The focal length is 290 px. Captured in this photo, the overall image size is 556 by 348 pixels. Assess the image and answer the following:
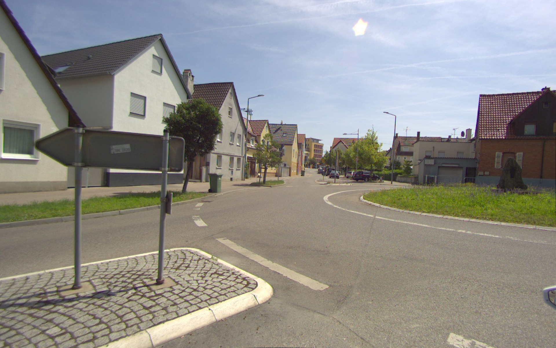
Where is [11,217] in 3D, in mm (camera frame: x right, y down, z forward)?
(-6382, 952, 6777)

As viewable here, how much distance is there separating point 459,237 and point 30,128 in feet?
53.0

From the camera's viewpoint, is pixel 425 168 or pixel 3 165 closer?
pixel 3 165

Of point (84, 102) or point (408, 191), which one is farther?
point (84, 102)

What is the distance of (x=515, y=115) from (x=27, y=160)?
1439 inches

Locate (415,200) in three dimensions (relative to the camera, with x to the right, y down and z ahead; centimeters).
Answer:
(560, 98, 1176)

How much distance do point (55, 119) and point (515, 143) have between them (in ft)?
116

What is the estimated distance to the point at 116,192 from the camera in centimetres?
1295

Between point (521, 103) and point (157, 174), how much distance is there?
36897 mm

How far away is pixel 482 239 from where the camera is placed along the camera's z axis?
6392mm

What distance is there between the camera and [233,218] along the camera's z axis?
8.24 meters

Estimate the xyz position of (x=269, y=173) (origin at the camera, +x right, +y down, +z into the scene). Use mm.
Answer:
(-1543, -396, 42222)

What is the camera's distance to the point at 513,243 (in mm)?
5983

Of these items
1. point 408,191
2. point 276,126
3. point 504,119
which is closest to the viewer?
point 408,191

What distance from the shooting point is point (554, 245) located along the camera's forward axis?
6.00m

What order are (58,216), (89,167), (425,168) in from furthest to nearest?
(425,168)
(58,216)
(89,167)

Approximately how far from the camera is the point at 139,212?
8.70 m

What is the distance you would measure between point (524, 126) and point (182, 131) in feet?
102

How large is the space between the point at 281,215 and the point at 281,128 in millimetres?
44986

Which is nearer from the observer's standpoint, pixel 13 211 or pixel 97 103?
pixel 13 211

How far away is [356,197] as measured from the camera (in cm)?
1518

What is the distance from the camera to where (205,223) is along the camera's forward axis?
747 cm

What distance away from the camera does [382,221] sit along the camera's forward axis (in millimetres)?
8373
